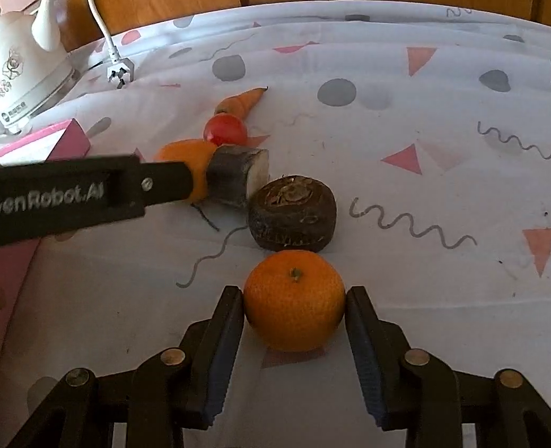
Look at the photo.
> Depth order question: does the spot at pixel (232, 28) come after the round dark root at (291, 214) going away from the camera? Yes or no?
yes
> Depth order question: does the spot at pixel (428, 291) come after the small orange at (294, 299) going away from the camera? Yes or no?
yes
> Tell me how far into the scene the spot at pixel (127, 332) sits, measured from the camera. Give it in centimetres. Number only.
14.0
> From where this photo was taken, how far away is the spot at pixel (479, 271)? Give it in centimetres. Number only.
13.0
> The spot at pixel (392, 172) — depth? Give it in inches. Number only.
7.0
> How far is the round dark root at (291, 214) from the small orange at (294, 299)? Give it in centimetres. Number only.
4.8
